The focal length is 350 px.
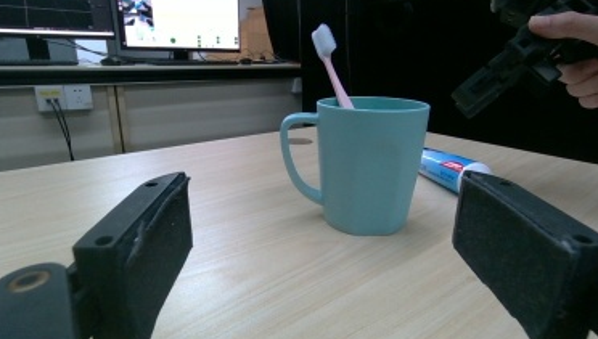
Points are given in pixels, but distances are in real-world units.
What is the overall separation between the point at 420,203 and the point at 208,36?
1704 mm

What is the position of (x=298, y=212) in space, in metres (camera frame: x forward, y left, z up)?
(0.318, 0.001, -0.039)

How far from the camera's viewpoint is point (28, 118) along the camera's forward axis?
115.1 cm

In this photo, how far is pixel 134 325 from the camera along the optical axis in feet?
0.212

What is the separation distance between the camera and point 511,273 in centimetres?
7.8

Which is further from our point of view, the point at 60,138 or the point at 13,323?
the point at 60,138

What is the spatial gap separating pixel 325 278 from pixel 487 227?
15.2 cm

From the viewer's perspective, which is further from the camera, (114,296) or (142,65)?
(142,65)

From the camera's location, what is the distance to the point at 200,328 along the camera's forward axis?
0.591 feet

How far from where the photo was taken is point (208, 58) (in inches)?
72.46

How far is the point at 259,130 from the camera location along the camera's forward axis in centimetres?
183.0

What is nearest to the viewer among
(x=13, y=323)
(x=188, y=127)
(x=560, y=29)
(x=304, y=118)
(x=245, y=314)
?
(x=13, y=323)

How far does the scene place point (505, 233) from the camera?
8.0 cm

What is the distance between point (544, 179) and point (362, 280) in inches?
12.70

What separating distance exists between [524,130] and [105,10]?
173.5 cm

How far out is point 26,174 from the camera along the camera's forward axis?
400 mm

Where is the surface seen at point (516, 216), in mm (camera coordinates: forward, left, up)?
(76, -47, -10)

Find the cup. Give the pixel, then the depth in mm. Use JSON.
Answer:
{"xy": [370, 164], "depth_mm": 255}
